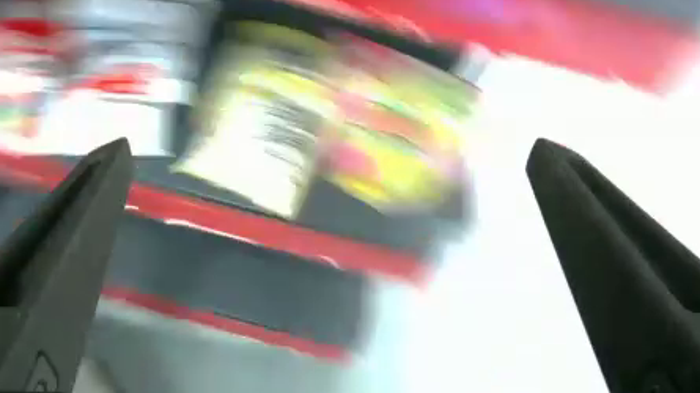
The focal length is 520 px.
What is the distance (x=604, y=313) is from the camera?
101 millimetres

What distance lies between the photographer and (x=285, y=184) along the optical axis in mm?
646

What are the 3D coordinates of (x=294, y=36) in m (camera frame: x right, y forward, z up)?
(-0.080, 0.735, 0.229)

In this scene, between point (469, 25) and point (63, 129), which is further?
point (63, 129)

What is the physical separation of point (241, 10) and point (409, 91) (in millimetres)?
318

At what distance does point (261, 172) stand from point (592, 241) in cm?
55.7

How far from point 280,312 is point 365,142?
0.521 m

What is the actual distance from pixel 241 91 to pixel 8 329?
0.627 meters

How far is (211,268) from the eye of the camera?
1.000m

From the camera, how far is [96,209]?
0.099 m

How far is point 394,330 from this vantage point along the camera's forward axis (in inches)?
43.72

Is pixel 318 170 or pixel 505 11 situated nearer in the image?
pixel 505 11

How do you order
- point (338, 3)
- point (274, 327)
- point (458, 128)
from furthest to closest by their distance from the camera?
1. point (274, 327)
2. point (458, 128)
3. point (338, 3)

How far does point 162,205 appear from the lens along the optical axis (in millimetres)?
636

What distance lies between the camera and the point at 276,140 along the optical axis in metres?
0.656

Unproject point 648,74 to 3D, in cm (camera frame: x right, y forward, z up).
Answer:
(16.7, 31.2, 6.9)

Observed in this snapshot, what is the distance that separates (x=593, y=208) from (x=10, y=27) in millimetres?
715

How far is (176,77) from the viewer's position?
0.658 meters

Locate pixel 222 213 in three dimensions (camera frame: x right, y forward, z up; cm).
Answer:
(-16.0, 64.0, -2.1)

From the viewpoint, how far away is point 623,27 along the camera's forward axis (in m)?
0.294

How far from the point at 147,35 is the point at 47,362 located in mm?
641

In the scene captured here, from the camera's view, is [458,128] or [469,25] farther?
[458,128]

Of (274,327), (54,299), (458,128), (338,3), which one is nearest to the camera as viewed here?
(54,299)
